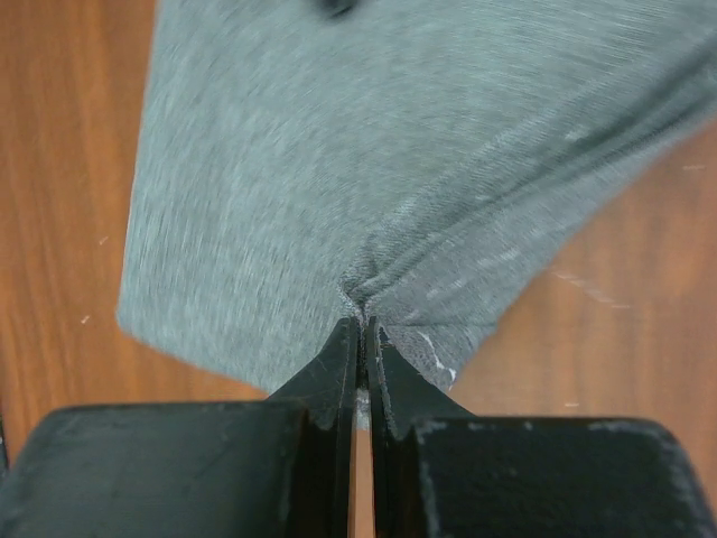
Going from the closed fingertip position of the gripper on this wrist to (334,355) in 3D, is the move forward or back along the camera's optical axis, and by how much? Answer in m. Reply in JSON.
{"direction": "back", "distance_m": 0.041}

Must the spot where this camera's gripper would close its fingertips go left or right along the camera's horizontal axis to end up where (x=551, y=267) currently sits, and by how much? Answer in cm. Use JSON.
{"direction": "right", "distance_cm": 8.6}

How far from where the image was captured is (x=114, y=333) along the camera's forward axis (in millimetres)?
250

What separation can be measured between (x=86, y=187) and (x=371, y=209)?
160 millimetres

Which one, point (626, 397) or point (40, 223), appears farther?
point (40, 223)

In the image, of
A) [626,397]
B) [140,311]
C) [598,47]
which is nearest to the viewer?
[598,47]

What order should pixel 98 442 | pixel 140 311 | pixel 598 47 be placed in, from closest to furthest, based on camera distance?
pixel 98 442 < pixel 598 47 < pixel 140 311

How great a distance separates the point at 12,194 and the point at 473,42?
0.261 m

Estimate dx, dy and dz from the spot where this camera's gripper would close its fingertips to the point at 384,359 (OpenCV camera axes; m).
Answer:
(0.006, 0.002, -0.044)

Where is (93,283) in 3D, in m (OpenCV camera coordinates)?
(-0.155, 0.004, 0.248)

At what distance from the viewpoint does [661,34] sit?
7.00 inches

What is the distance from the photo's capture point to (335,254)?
21.7 centimetres

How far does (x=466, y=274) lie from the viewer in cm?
19.2

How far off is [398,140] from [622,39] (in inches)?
3.98

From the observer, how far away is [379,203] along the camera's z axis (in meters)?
0.209

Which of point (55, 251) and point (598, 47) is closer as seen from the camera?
point (598, 47)

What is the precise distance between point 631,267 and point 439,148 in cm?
10.2

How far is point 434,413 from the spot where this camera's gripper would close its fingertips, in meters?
0.075

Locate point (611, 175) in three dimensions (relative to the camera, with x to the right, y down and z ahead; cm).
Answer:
(10.5, -4.3, 18.9)

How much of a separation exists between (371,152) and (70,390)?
227mm

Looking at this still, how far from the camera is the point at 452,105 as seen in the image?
19.7 centimetres

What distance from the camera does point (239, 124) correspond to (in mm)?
218

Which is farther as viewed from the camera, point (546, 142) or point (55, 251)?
point (55, 251)

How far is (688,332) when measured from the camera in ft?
0.644

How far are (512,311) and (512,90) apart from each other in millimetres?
99

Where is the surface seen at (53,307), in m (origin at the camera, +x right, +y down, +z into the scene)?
(-0.184, 0.019, 0.255)

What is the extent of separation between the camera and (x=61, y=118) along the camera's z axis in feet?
0.775
